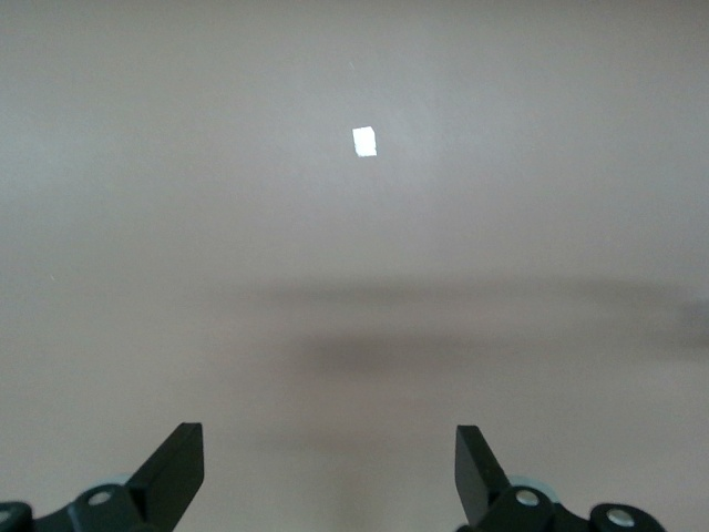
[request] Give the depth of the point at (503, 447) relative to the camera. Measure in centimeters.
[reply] about 61.9 centimeters
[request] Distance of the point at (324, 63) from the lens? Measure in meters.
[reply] about 0.548 meters
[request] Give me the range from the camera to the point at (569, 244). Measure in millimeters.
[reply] about 574 millimeters
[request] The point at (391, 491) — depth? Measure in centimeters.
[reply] about 64.1 centimeters
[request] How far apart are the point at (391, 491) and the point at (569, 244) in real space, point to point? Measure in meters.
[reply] about 0.440 meters
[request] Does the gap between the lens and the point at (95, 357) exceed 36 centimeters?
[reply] yes
